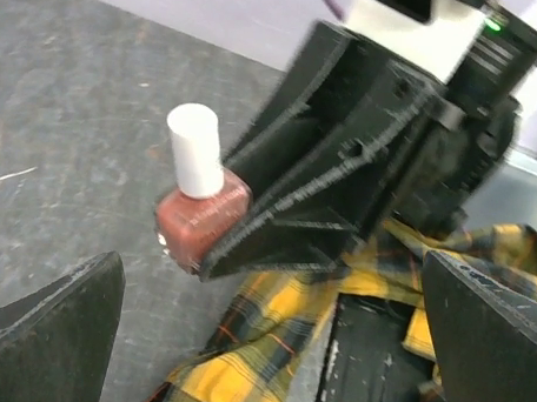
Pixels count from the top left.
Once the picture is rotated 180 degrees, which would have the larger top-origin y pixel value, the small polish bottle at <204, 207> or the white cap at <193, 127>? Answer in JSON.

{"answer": "the white cap"}

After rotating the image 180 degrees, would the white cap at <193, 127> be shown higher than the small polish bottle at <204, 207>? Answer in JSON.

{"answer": "no"}

